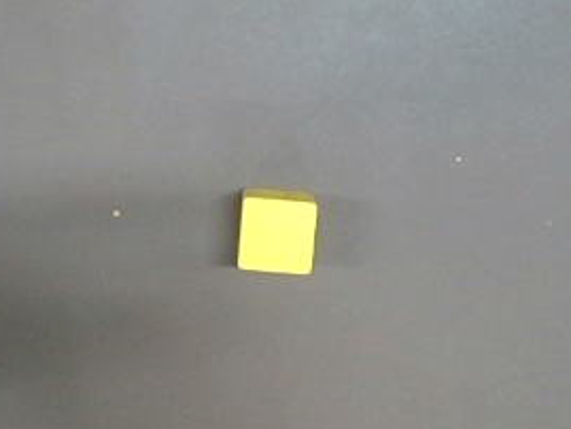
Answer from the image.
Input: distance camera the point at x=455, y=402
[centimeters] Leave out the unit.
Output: 62.1
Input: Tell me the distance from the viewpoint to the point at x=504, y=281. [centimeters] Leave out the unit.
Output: 60.5
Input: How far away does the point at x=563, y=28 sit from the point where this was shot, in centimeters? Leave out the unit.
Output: 57.3
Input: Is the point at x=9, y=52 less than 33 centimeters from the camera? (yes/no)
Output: No.
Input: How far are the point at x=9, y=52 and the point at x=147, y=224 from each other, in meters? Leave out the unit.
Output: 0.152
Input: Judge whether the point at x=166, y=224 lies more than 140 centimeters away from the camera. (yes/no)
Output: No.
